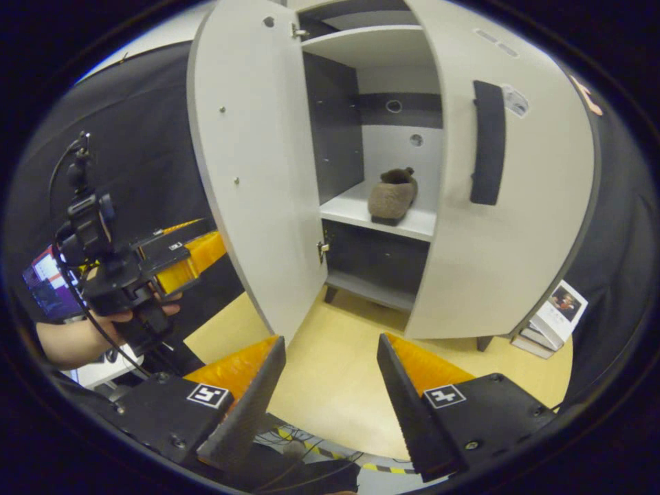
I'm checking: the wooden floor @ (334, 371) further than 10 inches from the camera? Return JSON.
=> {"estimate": true}
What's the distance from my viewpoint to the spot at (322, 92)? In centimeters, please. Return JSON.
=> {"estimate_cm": 37.3}
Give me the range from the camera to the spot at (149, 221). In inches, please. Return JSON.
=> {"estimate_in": 27.3}
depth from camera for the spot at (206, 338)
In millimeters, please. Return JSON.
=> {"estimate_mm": 530}
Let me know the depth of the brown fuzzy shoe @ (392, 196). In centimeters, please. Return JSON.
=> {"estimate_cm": 35.7}
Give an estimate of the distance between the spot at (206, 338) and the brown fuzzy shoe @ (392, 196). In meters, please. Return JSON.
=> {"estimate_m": 0.653}
